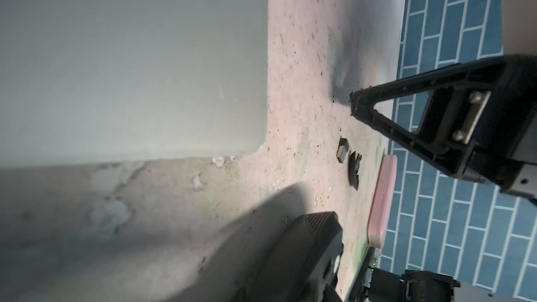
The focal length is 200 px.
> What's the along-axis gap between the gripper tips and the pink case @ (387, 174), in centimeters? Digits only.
33.6
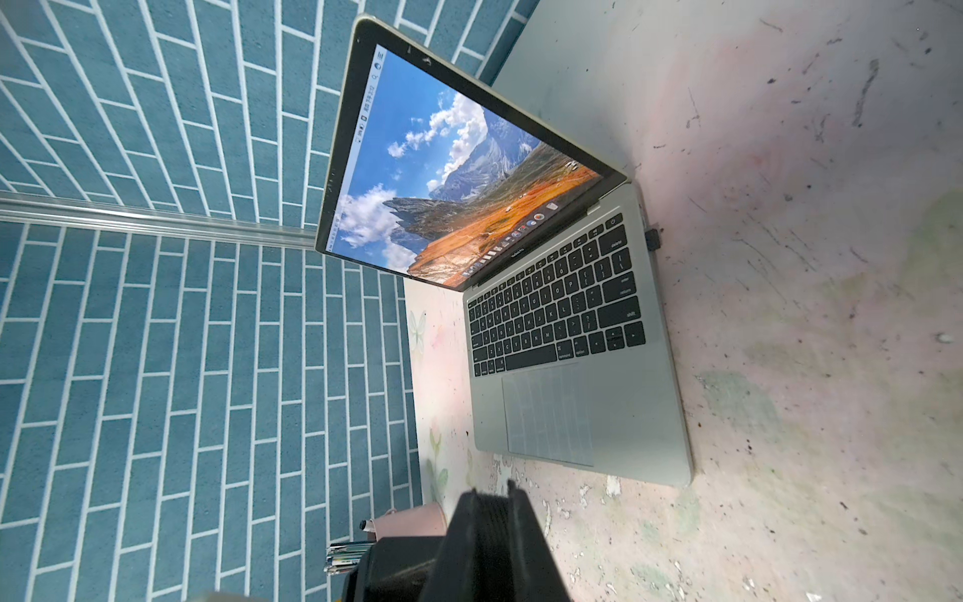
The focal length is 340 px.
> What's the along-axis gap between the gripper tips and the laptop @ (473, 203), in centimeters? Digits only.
25.3
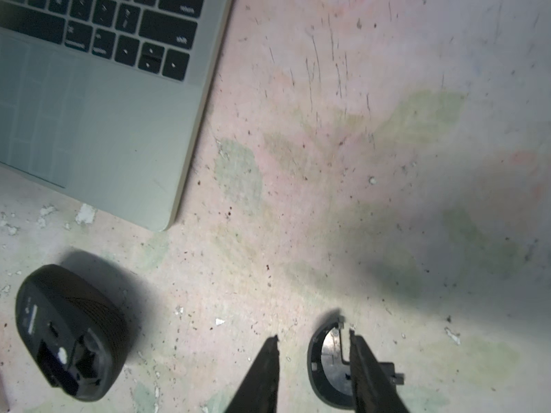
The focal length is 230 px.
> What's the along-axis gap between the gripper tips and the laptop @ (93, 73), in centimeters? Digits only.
12.5
